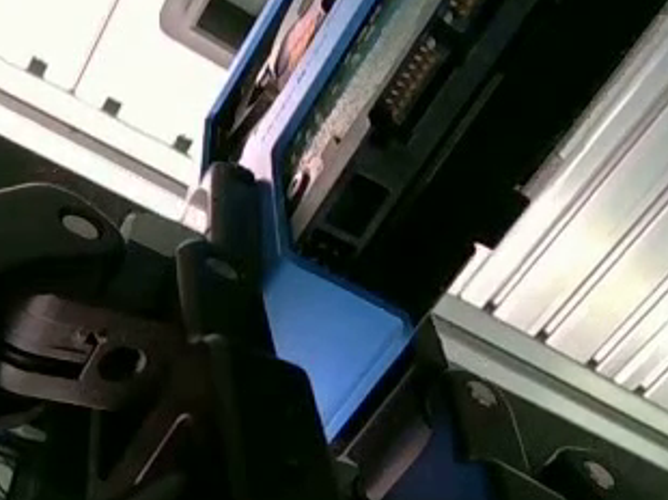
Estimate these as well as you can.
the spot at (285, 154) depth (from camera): 6 inches
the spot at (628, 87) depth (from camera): 18 inches
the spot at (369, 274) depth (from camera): 5 inches
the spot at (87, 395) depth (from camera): 4 inches
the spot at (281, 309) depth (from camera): 5 inches
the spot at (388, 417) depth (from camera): 5 inches
